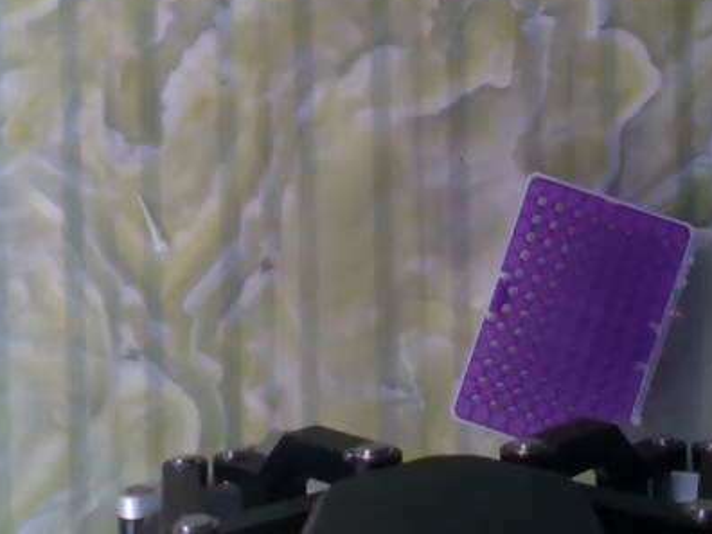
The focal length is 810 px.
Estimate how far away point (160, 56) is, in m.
0.422
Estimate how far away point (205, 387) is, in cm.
42.2
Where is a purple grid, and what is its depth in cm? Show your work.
Position in the image: (597, 254)
Edges: (493, 294), (653, 349)
Size in the image = √((653 − 493)² + (349 − 294)²) = 169 px
Real size ≈ 7.9 cm
Distance = focal length × real size ÷ size in the image = 810 × 7.9 ÷ 169 = 37.9 cm
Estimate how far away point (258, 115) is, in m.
0.423
